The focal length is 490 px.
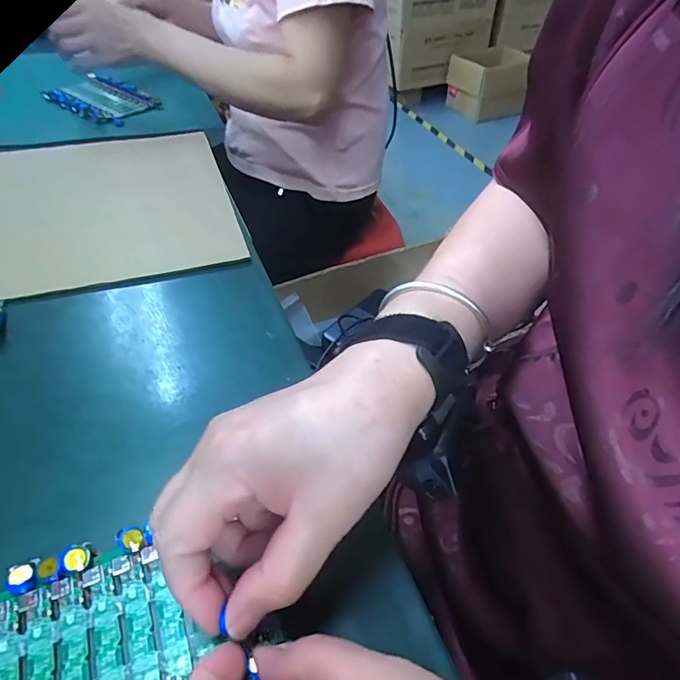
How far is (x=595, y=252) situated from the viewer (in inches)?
7.30

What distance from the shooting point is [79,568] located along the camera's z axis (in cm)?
23.5

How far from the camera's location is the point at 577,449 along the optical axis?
22.5 cm

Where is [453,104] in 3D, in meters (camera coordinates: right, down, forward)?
(0.580, -1.204, 2.479)

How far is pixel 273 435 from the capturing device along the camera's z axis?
0.193 meters

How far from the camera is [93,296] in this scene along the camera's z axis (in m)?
0.396

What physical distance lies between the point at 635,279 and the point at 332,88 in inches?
23.53

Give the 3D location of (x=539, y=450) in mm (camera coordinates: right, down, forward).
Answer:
(97, 54, 236)

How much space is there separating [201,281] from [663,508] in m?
0.352

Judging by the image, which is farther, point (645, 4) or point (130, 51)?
point (130, 51)

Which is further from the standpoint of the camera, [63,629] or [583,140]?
[63,629]

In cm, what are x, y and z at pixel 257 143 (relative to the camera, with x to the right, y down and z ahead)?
(-13.5, -32.1, 79.2)

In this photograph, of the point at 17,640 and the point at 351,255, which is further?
the point at 351,255

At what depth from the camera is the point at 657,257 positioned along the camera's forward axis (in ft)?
0.589

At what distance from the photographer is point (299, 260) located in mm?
840

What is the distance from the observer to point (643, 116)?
0.576 feet

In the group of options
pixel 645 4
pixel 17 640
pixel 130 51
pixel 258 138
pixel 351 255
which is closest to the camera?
pixel 645 4

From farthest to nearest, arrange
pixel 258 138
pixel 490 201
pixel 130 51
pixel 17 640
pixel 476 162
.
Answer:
pixel 476 162, pixel 258 138, pixel 130 51, pixel 490 201, pixel 17 640

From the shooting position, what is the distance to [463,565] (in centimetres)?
30.8

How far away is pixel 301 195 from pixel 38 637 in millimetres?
676

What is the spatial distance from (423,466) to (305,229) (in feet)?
2.017

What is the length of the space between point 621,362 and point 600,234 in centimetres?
4.9

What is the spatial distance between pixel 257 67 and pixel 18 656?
63.5 centimetres
